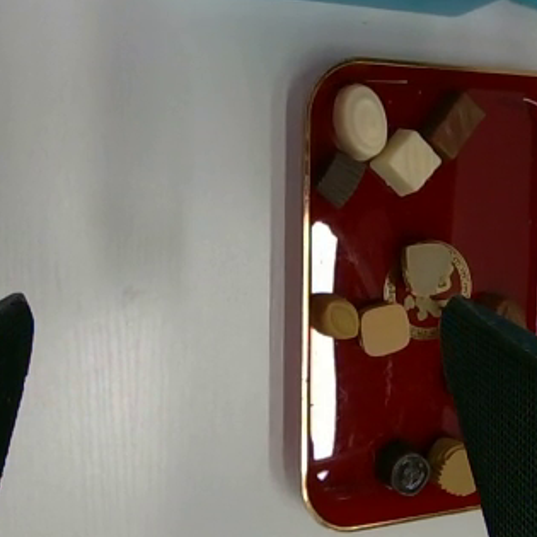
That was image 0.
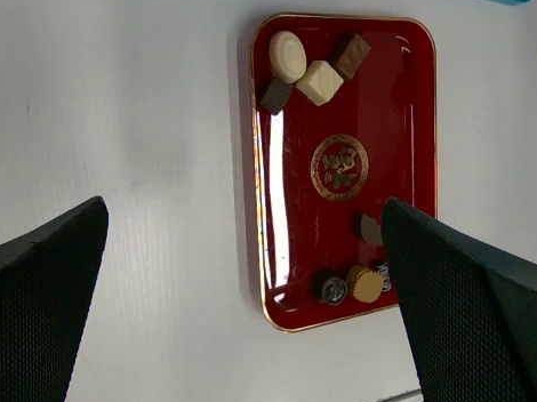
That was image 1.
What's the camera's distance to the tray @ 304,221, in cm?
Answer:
35.8 centimetres.
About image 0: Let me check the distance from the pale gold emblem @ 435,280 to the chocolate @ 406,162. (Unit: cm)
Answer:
6.4 centimetres.
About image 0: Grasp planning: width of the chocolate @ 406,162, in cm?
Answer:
2.9 centimetres.
